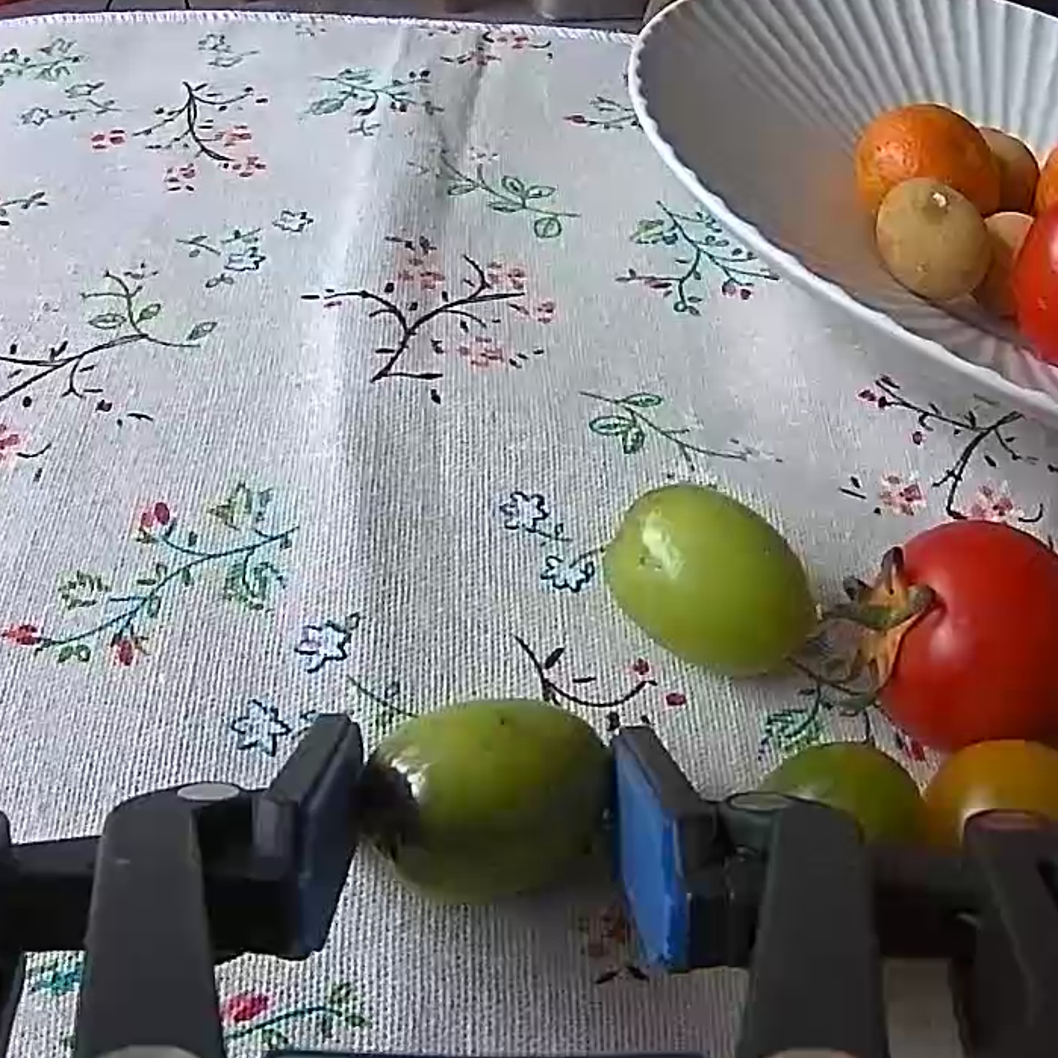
Which way, right or left, should the floral cloth seen at (150, 391) be shifted to be centred horizontally in the image? right
In terms of the image's left and right, which way does the floral cloth seen at (150, 391) go to reach the green fruit seen at (697, 569)? right
Moving the green fruit seen at (697, 569) toward the floral cloth seen at (150, 391): up or down, as seen in the picture? up
Suppose the fingers open to 8 centimeters. Is the green fruit seen at (697, 569) too wide to slip between them? Answer yes or no. No
